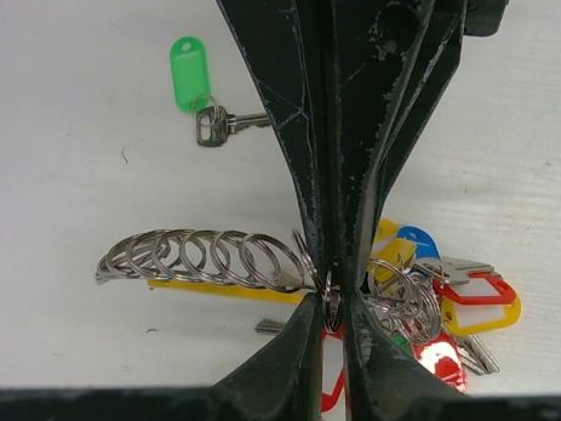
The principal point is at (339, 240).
What is the camera-relative position of the yellow tag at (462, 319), in cm, with the axes x right, y down, z forward?
Answer:
(6.1, 3.9, 23.5)
Using the camera axes x right, y down, z forward, what are the x, y, z coordinates of the green-tagged key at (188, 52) in cm?
Answer:
(-9.0, -11.1, 28.0)
